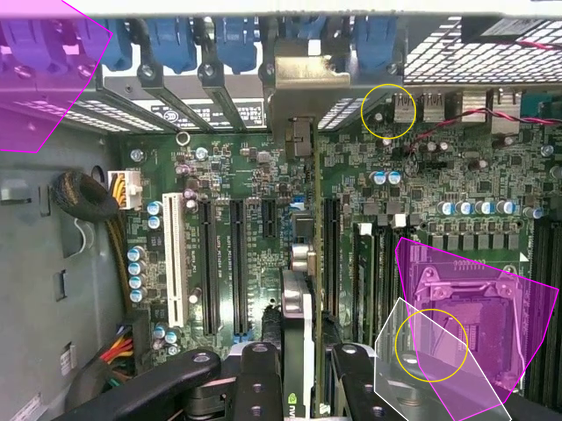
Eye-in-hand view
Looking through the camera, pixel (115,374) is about 19 centimetres away.
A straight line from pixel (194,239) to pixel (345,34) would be 16 centimetres long.
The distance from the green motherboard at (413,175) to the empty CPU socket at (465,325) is 11 centimetres.
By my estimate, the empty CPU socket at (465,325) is 24 centimetres from the camera.
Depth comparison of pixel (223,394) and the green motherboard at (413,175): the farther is the green motherboard at (413,175).
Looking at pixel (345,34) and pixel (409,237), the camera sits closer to pixel (345,34).
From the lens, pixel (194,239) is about 23 centimetres away.
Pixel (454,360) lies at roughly 24 centimetres from the camera.
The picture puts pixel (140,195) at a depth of 22 centimetres.
